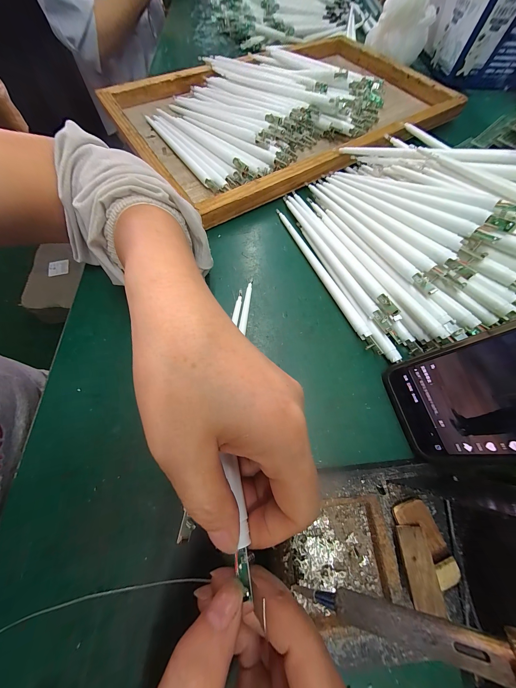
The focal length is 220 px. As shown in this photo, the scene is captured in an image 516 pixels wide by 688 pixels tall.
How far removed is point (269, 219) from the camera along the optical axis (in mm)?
276

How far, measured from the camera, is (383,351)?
207 millimetres

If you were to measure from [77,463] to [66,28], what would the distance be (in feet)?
3.071

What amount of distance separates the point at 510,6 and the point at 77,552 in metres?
0.846

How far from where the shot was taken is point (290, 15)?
1.413ft

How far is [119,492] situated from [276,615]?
0.444 feet

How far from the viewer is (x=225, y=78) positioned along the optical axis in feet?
1.170

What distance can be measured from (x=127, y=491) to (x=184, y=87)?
0.566 metres

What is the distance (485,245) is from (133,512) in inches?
13.95

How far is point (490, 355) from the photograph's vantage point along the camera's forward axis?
0.140 m

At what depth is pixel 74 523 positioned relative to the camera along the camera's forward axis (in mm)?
157

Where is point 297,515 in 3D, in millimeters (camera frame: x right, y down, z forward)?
(17, 71, 93)

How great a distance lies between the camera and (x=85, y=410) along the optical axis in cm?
18.5

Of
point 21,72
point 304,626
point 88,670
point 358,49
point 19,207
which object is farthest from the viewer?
point 21,72

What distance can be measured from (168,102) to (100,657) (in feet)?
2.036

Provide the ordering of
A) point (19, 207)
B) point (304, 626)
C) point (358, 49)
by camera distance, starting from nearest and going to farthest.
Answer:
point (304, 626) < point (19, 207) < point (358, 49)

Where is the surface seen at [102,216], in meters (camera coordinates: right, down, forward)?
(-0.104, -0.085, 0.149)

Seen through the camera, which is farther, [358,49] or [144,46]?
[144,46]

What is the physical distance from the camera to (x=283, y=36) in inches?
17.34

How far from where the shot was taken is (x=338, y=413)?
0.193 metres

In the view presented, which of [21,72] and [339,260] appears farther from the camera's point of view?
[21,72]

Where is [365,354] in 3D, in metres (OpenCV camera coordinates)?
(0.103, 0.010, 0.214)

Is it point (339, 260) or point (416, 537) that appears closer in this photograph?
point (416, 537)
